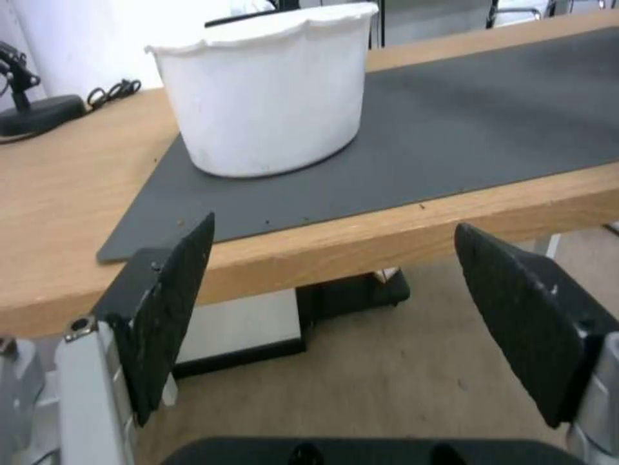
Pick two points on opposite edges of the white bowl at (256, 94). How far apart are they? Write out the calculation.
Actual size: about 17.5 cm
Edges: (171, 104), (363, 83)
Size in the image = sqrt((363 - 171)^2 + (104 - 83)^2) = 193 px
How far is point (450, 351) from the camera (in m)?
1.083
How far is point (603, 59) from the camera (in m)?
0.434
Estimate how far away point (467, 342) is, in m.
1.095
